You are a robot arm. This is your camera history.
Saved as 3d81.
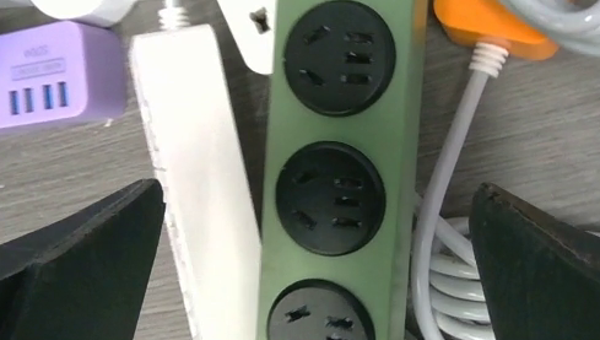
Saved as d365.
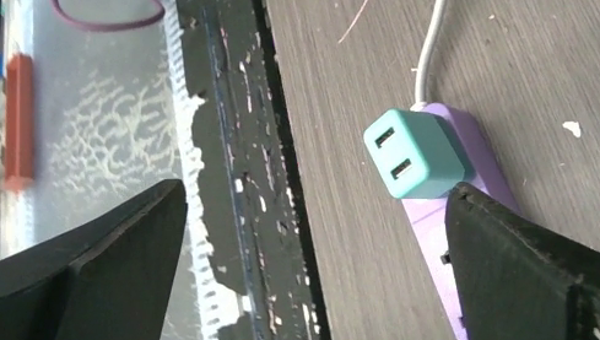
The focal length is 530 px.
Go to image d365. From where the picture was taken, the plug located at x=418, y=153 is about 24.2 centimetres away.
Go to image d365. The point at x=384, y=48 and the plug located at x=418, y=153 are 13.8 centimetres apart.
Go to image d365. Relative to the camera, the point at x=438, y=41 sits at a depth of 32.7 centimetres.
